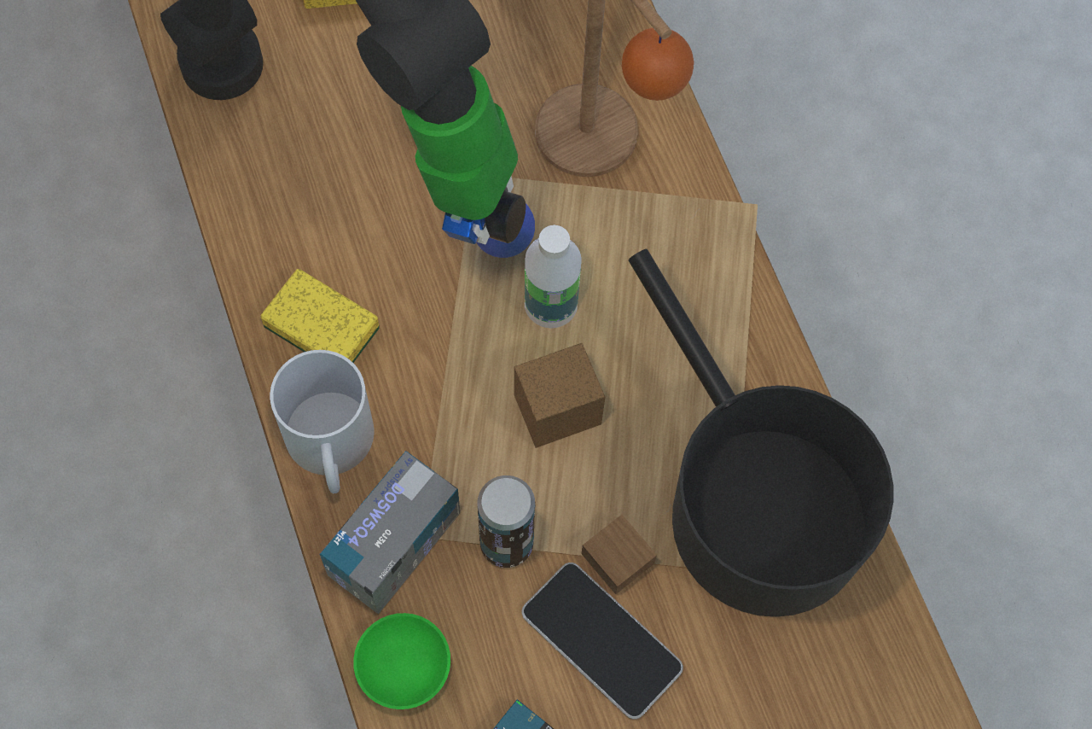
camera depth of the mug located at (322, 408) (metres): 1.70
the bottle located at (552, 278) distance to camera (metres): 1.64
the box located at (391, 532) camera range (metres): 1.57
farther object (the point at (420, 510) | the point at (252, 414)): point at (252, 414)
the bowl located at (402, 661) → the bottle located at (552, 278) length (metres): 0.40
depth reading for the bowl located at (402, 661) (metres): 1.60
